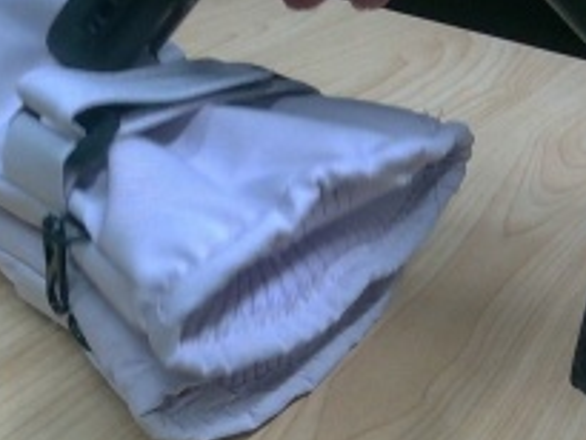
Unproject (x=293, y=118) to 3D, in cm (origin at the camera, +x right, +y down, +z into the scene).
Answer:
(-0.1, -2.5, 15.7)

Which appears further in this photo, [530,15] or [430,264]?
[530,15]

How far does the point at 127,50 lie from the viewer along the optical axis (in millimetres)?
159

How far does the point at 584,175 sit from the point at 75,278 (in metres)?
0.237

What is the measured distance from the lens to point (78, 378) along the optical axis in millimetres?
161

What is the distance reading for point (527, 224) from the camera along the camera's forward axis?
0.255m

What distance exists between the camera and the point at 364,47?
0.418m

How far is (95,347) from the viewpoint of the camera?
14.6cm

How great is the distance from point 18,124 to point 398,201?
0.102 m

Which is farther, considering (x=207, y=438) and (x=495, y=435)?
(x=495, y=435)

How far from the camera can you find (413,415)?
0.548 ft

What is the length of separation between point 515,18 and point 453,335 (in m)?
0.351

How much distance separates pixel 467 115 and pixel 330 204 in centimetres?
21.8

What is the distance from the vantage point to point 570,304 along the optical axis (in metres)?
0.216

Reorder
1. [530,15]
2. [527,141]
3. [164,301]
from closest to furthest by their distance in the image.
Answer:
[164,301]
[527,141]
[530,15]

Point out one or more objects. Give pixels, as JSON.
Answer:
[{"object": "stacked cuffs", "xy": [284, 255]}]

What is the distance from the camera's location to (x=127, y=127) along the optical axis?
14.6cm

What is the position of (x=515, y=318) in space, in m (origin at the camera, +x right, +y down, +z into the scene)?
(0.070, 0.032, 0.207)
